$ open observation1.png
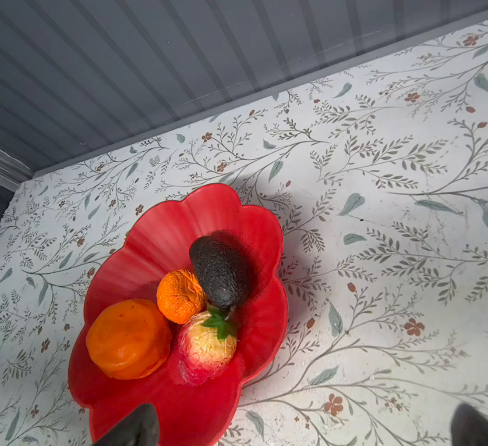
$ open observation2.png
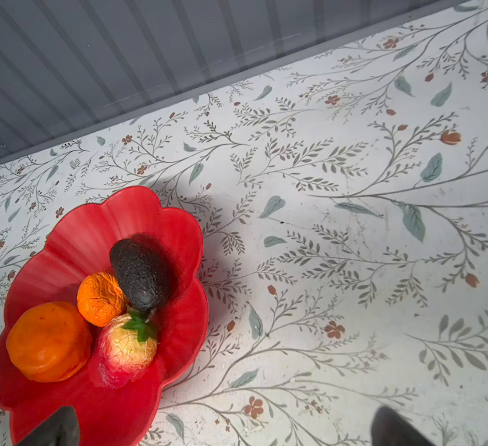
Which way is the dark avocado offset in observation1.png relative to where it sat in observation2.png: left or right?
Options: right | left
right
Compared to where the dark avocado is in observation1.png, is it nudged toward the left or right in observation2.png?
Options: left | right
left
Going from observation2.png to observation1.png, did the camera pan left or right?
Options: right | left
left
